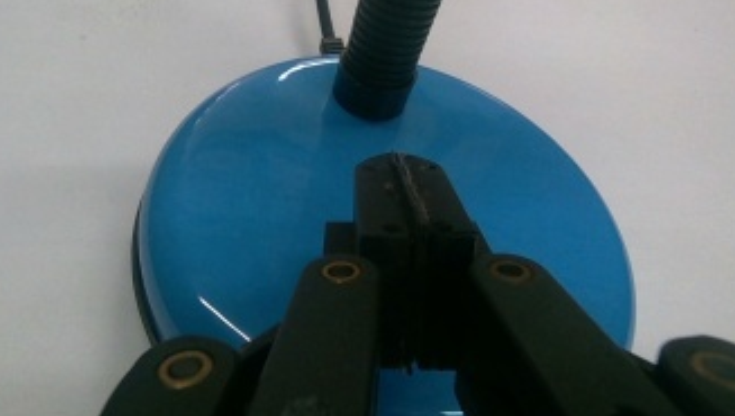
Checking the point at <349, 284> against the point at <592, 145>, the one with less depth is the point at <349, 284>.
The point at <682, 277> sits 6.8 in from the camera.
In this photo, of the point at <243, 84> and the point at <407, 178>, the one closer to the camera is the point at <407, 178>.
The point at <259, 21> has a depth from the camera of 8.5 in.
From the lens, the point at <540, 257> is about 5.2 in away.
